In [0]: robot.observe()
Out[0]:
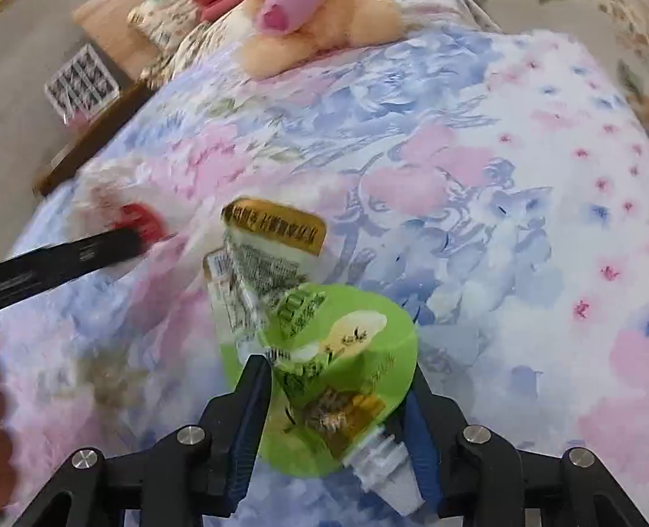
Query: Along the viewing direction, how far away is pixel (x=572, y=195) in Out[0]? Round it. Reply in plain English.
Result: Looks like 0.13 m.
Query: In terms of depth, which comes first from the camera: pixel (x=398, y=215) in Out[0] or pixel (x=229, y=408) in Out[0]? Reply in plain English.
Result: Closer: pixel (x=229, y=408) in Out[0]
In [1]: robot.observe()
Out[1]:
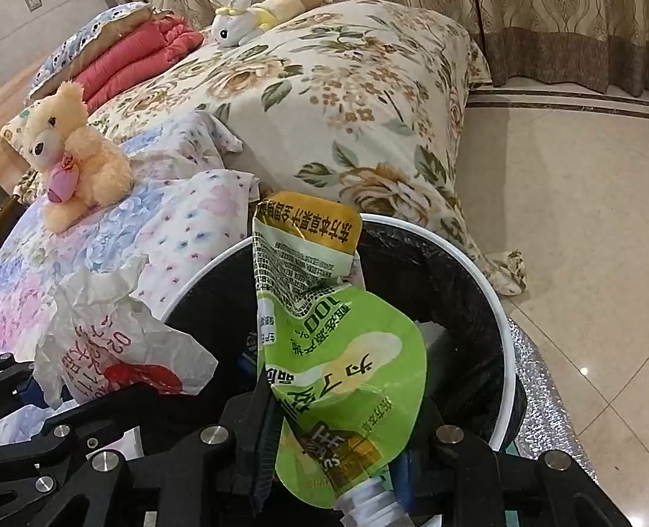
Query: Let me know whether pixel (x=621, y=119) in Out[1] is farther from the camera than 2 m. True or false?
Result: False
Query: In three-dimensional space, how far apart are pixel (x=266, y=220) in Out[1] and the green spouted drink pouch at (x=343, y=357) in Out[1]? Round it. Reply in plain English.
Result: Best guess: 0.07 m.
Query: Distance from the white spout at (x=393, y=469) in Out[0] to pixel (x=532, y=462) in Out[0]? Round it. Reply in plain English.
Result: Roughly 0.04 m in a straight line.
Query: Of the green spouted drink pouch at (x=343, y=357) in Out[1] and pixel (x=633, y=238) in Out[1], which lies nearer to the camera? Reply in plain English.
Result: That would be the green spouted drink pouch at (x=343, y=357) in Out[1].
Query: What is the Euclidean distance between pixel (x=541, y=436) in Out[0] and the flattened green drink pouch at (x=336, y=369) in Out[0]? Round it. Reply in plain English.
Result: Around 0.07 m.
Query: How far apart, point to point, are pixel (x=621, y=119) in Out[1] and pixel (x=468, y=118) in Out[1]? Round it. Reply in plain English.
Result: Roughly 0.64 m.
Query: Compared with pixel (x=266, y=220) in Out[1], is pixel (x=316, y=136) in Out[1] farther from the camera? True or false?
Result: True
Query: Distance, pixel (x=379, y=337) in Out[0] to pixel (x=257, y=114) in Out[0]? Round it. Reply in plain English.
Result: Approximately 0.27 m.
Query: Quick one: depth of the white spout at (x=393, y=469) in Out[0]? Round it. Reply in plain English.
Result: Roughly 0.09 m from the viewpoint.
